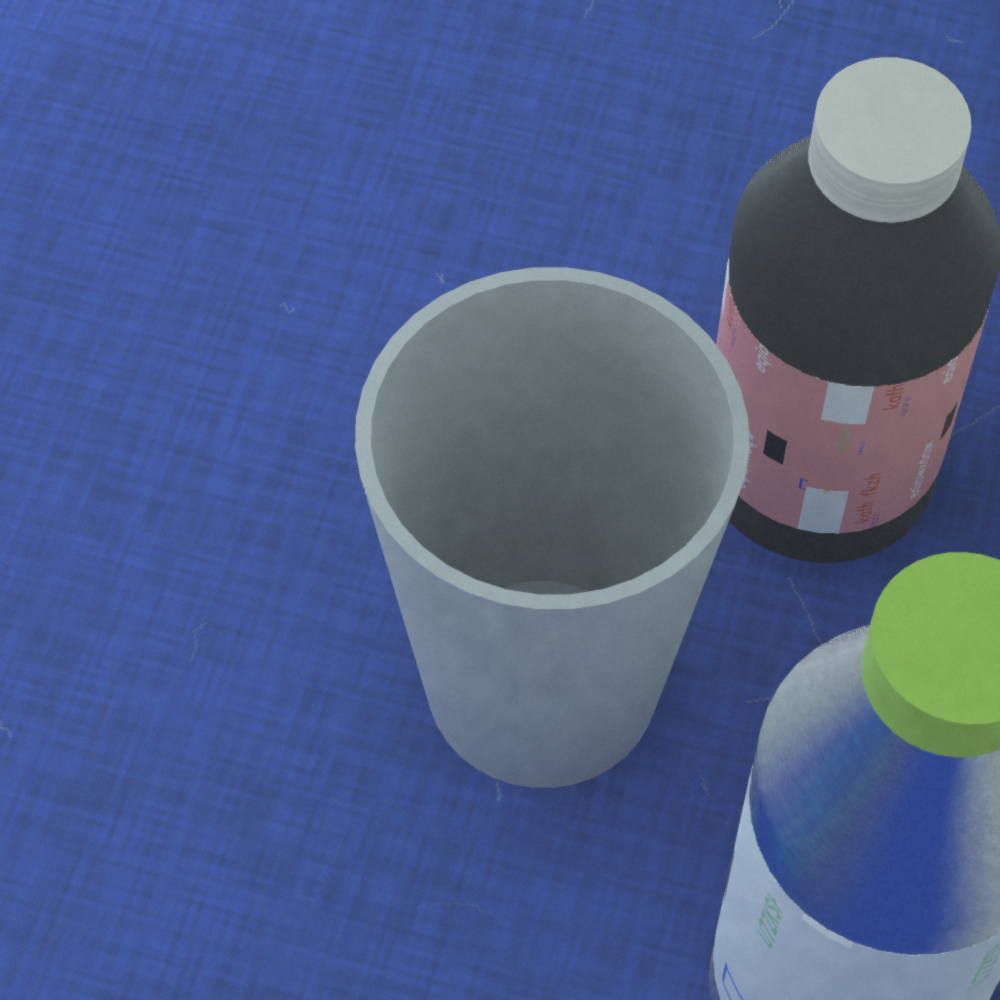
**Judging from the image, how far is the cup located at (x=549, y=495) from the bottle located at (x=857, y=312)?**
0.087m

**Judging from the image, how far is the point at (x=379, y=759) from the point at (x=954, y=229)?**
0.174m

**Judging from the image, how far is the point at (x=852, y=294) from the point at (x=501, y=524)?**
0.102m

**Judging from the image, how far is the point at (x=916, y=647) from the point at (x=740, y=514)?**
0.199m

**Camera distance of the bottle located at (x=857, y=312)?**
0.540m

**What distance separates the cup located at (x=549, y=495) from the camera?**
0.590m

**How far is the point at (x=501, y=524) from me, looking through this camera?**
0.597m

